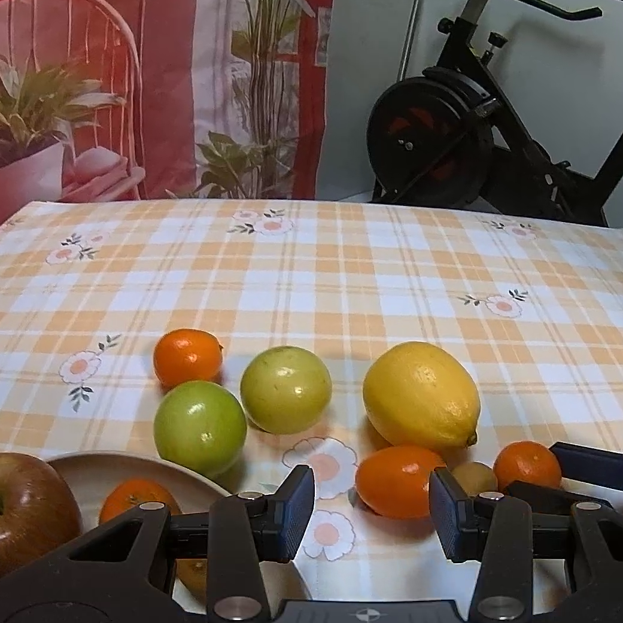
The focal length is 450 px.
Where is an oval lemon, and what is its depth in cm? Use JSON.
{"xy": [420, 398], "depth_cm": 20.7}
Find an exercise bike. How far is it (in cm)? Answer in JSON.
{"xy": [433, 152], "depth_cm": 124.9}
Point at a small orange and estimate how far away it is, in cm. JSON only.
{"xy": [184, 355], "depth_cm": 23.3}
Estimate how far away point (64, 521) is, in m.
0.14
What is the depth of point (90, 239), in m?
0.37
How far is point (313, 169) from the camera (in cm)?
101.8
